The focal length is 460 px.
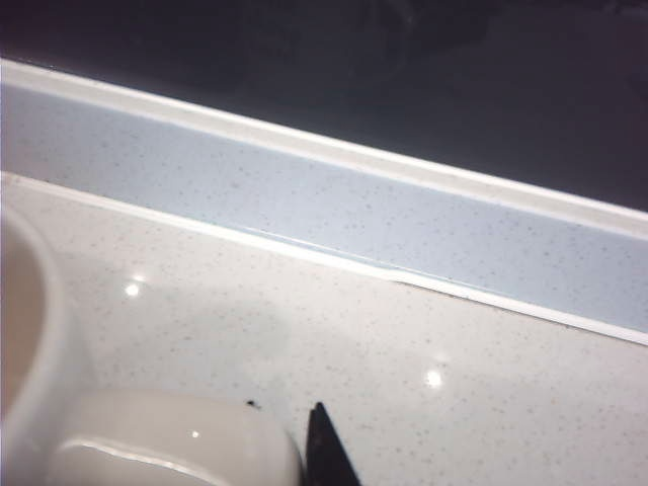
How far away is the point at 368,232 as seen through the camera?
0.21 m

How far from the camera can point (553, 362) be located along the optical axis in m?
0.19

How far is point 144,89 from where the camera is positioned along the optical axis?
20.9 cm

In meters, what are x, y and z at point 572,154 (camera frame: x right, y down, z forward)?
(0.099, -0.036, 0.189)

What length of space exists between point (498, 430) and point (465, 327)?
0.05 m

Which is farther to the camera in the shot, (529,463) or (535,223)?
(535,223)

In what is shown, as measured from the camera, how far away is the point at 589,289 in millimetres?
198

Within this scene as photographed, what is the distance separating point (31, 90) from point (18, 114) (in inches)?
0.58

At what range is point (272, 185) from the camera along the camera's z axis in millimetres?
202

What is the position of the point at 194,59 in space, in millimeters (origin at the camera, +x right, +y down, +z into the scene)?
(-57, -77, 195)

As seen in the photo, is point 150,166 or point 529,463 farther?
point 150,166

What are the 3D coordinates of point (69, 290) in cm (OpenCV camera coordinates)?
(-10.5, 2.0, 18.6)

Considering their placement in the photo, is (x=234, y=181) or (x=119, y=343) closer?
(x=119, y=343)

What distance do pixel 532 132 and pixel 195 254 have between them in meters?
0.15

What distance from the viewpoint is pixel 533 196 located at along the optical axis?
18.8 cm

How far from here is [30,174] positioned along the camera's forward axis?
227mm

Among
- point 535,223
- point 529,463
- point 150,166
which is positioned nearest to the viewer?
point 529,463

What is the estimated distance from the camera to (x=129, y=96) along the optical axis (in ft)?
0.67

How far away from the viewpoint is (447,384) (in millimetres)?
176

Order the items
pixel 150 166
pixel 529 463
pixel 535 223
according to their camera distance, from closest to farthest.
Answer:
pixel 529 463 → pixel 535 223 → pixel 150 166

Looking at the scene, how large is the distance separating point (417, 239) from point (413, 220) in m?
0.01

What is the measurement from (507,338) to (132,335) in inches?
6.01

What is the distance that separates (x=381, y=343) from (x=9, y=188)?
195 millimetres
